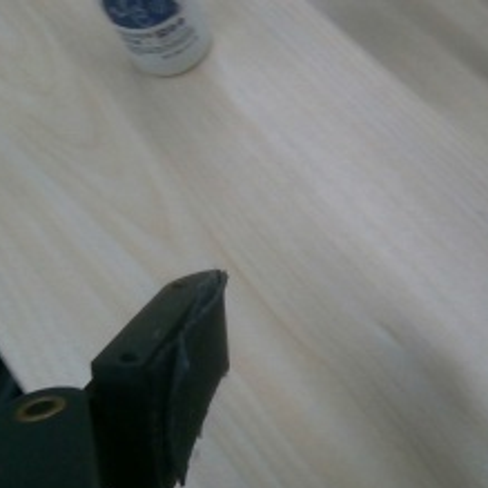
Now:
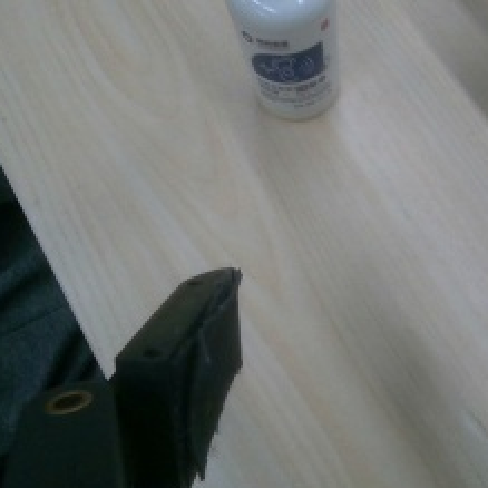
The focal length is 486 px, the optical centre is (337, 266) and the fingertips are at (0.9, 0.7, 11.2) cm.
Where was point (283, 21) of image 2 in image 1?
out of view
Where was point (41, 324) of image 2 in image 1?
out of view
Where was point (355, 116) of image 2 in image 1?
[229, 63]
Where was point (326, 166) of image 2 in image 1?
[207, 113]
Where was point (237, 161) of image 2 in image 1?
[117, 123]
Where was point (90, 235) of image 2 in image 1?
out of view
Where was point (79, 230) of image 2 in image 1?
out of view
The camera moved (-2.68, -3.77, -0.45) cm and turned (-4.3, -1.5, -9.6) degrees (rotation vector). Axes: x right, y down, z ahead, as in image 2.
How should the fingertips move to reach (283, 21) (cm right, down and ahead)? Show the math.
In image 1: out of view, so can't triangulate
Depth by eye ≈ 12.8 cm
Right of the camera = (x − centre x) × depth ÷ focal length = (283 − 337) × 12.8 ÷ 486 = -1.4 cm
Down from the camera = (y − centre y) × depth ÷ focal length = (21 − 266) × 12.8 ÷ 486 = -6.5 cm
From the fingertips = (right, down, depth) − fingertips = (-1.4, -6.5, 12.8) − (0.9, 0.7, 11.2) = (-2.3, -7.2, 1.6) cm
Between the fingers? no
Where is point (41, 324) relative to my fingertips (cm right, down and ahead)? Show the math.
In image 1: out of view, so can't triangulate
Depth by eye ≈ 24.0 cm
Right of the camera ≈ -14.8 cm
Down from the camera ≈ 2.9 cm
From the fingertips = (right, down, depth) − fingertips = (-14.8, 2.9, 24.0) − (0.9, 0.7, 11.2) = (-15.7, 2.2, 12.8) cm
Between the fingers? no
